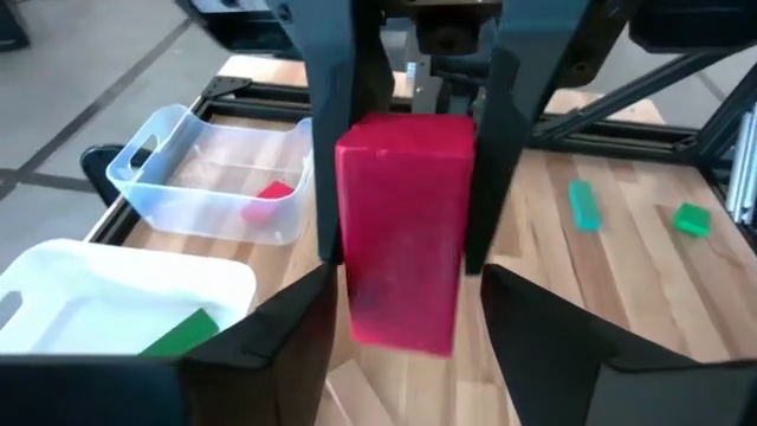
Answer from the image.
toward the red block at x=403, y=152, the camera-relative depth direction for the green cube at x=692, y=217: closer
From the camera's view, relative to the green cube at x=692, y=217, the red block at x=403, y=152 is on the left.
The red block at x=403, y=152 is the target; the vertical direction the green cube at x=692, y=217 needs to travel in the image is up.
